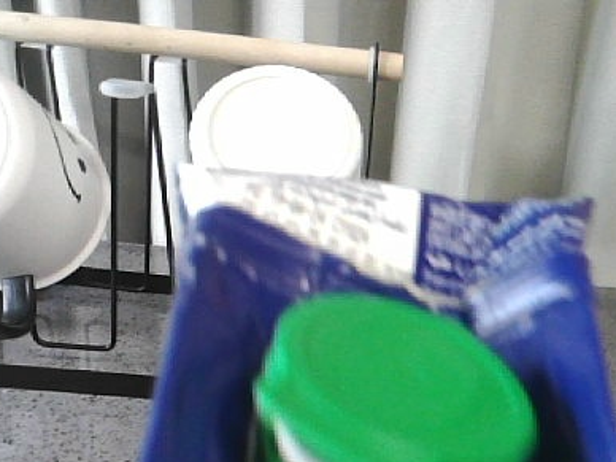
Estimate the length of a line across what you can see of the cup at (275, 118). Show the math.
True span ~ 7.1 cm
Endpoints: (194, 112), (360, 125)
Span in pixels = sqrt((360 - 194)**2 + (125 - 112)**2) = 167 px
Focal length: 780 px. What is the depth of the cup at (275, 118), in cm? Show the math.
Distance = focal length * true span / span in pixels = 780 * 7.1 / 167 = 33.2 cm
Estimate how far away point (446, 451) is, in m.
0.078
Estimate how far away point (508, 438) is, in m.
0.082
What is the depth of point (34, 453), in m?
0.366
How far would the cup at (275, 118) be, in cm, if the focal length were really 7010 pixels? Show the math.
Distance = focal length * true span / span in pixels = 7010 * 7.1 / 167 = 298.0 cm
